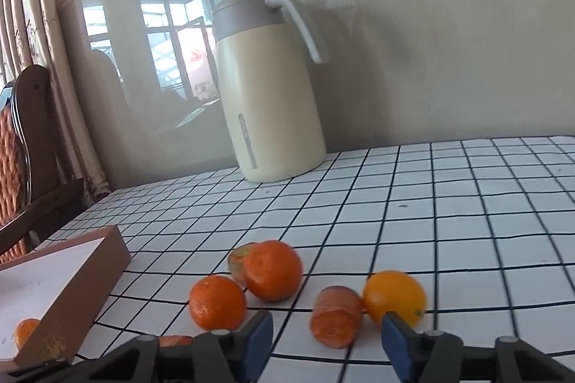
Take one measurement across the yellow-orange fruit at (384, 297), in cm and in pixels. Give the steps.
Real span ≈ 3.7 cm
Opposite edges: (361, 296), (427, 300)
Span in pixels = √((427 - 361)² + (300 - 296)²) = 66 px
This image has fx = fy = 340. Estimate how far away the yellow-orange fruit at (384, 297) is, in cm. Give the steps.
Depth = focal length × real span / span in pixels = 340 × 3.7 / 66 = 19.1 cm
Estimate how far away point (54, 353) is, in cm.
18.9
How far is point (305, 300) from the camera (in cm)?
23.4
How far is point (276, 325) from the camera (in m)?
0.217
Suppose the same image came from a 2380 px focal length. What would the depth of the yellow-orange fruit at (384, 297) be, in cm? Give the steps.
Depth = focal length × real span / span in pixels = 2380 × 3.7 / 66 = 133.4 cm
